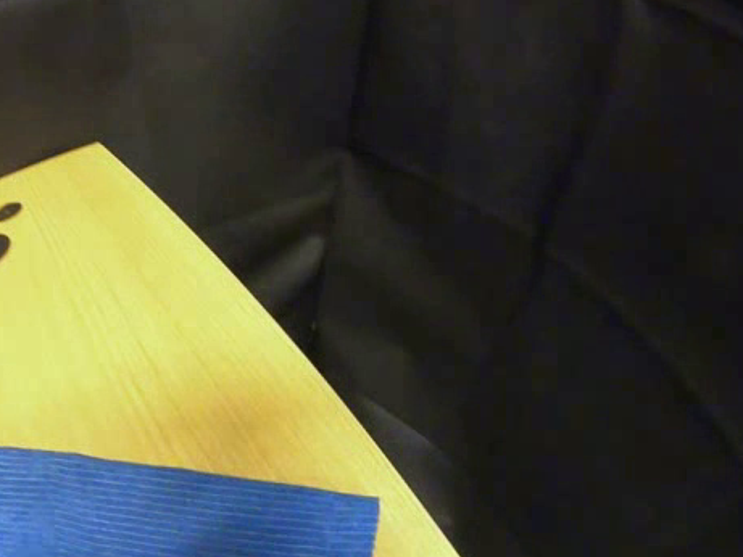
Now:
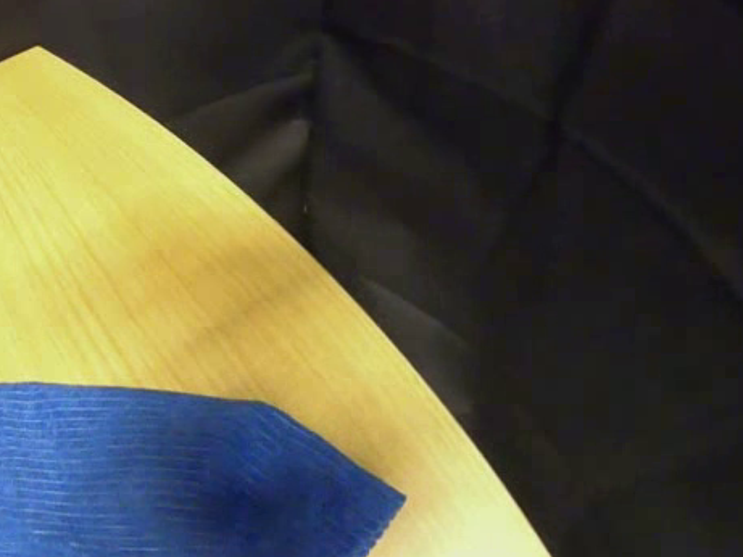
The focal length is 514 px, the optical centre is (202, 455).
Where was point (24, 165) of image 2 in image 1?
[88, 263]
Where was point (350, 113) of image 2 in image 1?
[363, 236]
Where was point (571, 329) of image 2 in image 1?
[545, 438]
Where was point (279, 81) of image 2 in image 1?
[304, 202]
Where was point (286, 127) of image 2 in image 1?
[304, 244]
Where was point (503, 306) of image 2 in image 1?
[485, 419]
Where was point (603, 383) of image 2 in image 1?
[573, 488]
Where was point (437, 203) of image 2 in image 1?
[432, 323]
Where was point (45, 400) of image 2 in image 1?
[87, 470]
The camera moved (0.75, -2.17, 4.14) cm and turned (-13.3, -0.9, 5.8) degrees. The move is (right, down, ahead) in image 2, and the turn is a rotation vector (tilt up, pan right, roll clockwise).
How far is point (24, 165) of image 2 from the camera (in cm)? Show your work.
In image 1: (88, 263)
Lens distortion: too large to triangulate
Depth by eye: about 20.1 cm
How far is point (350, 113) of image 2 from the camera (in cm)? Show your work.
In image 1: (363, 236)
Lens distortion: too large to triangulate
Depth by eye: about 39.6 cm
